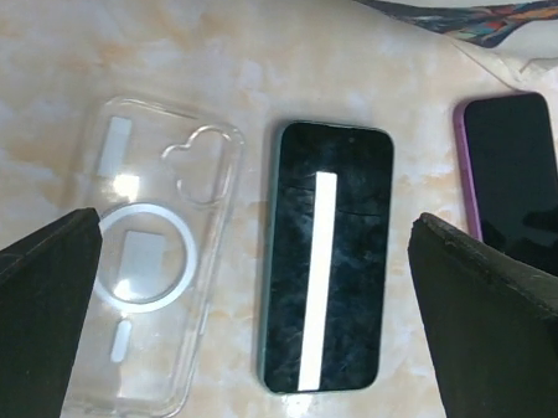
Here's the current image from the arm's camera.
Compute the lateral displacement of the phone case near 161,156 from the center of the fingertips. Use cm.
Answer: 4.5 centimeters left.
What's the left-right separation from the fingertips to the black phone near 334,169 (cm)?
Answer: 4.7 centimeters right.
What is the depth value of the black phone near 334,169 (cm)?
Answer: 29.5 centimeters.
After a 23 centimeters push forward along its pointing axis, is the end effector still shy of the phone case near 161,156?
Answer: Nope.
